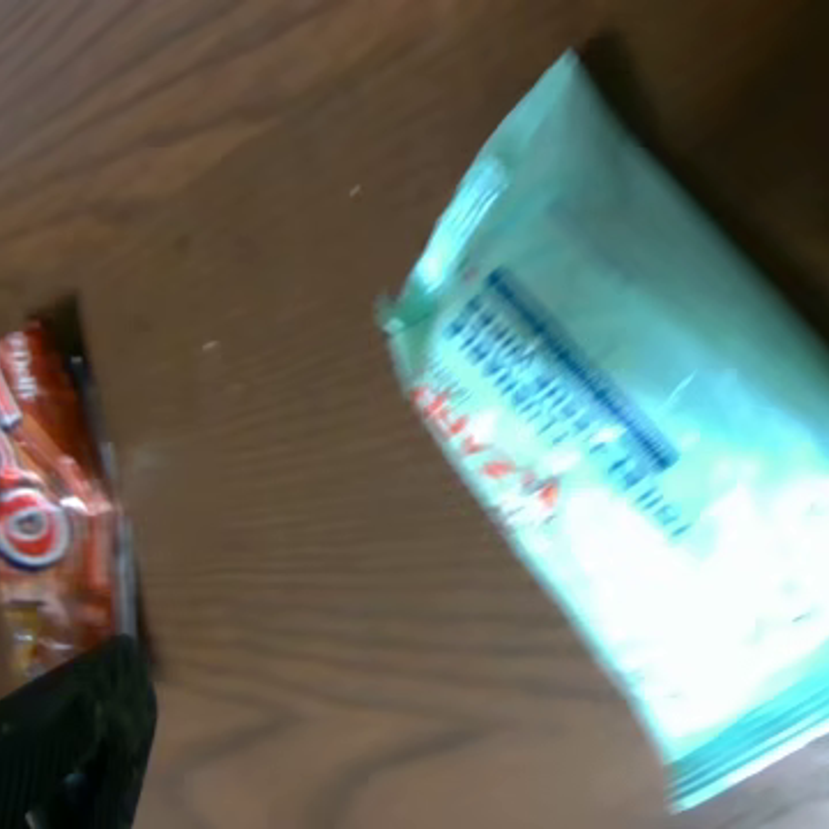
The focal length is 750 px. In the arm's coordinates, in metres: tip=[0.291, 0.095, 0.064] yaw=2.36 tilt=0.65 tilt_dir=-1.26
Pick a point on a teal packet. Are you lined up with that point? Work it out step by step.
Teal packet: pixel (738, 526)
Spot straight below the gripper: (662, 571)
Offset right in the picture ≈ 0.013 m
Offset up in the picture ≈ 0.010 m
Picture right, in the arm's axes = (cos(yaw), sin(yaw)) = (cos(2.36), sin(2.36)) = (-0.710, 0.704)
Picture up, in the arm's axes = (-sin(yaw), cos(yaw)) = (-0.704, -0.710)
Move = offset right × picture right + offset up × picture up = 0.013 × (-0.710, 0.704) + 0.010 × (-0.704, -0.710) = (-0.016, 0.002) m
Goal = tip + move = (0.291, 0.095) + (-0.016, 0.002) = (0.275, 0.097) m
Length of the move = √((-0.016)² + 0.002²) = 0.016 m
Lined up (within 0.02 m)? 0.016 < 0.02, so yes
